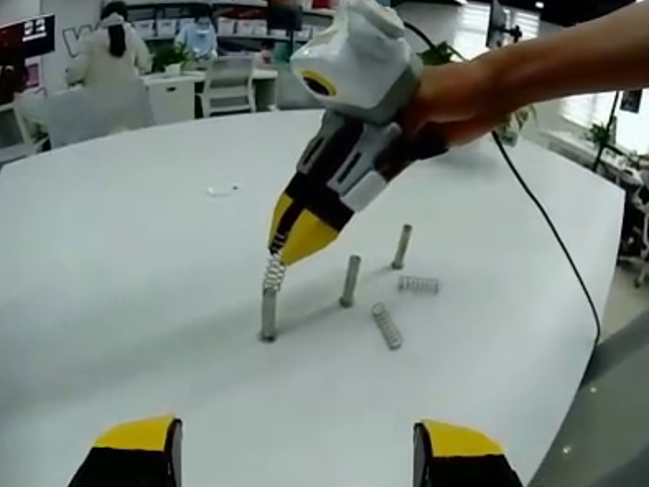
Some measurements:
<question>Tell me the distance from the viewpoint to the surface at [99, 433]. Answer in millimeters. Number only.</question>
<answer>195</answer>
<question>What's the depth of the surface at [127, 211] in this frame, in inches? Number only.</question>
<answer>19.3</answer>
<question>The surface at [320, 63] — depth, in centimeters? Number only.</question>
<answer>20.3</answer>
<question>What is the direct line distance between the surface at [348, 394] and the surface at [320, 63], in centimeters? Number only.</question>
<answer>25.1</answer>
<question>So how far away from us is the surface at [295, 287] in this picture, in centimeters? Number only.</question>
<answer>38.2</answer>
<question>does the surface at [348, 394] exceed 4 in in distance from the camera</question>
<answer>yes</answer>
